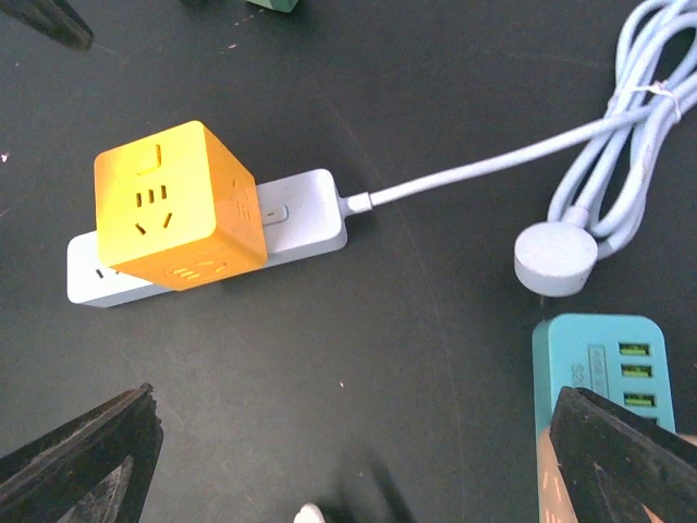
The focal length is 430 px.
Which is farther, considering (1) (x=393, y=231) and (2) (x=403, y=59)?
(2) (x=403, y=59)

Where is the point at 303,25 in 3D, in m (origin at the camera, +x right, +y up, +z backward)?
(-0.030, 0.174, -0.310)

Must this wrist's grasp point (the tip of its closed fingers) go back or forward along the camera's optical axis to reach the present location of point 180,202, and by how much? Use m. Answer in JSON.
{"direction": "forward", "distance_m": 0.092}

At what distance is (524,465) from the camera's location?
0.211 metres

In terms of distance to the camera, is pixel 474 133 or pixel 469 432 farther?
pixel 474 133

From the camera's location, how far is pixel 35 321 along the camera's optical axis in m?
0.288

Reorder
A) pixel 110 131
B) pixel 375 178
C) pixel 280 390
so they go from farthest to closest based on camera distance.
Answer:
pixel 110 131 → pixel 375 178 → pixel 280 390

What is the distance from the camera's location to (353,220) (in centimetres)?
26.2

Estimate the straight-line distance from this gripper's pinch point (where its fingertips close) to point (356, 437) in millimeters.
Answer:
147

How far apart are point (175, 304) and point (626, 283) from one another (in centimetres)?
26.2

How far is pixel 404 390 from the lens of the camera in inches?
9.09

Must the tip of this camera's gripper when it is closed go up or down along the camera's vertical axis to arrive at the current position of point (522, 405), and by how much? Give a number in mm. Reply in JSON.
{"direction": "down", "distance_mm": 40}

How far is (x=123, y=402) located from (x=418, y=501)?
0.598 feet

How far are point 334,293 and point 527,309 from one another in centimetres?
10.7

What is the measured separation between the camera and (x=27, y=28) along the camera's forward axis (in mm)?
367

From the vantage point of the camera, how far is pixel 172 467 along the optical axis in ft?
0.799

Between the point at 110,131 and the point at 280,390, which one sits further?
the point at 110,131

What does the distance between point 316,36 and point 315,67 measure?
0.086 feet

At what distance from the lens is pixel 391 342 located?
0.239 m

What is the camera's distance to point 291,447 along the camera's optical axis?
9.23 inches

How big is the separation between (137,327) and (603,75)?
32.9 cm

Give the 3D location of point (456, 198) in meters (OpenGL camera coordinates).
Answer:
(0.067, 0.038, -0.253)

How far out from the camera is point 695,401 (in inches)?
8.05

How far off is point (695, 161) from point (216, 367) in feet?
0.972

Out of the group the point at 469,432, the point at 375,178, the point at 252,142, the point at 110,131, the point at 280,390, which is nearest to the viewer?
the point at 469,432

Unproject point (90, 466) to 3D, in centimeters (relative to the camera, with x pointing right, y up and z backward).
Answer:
(-4.3, -3.5, -7.1)

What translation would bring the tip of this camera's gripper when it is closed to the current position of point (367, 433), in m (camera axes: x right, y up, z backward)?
(0.010, -0.058, -0.133)
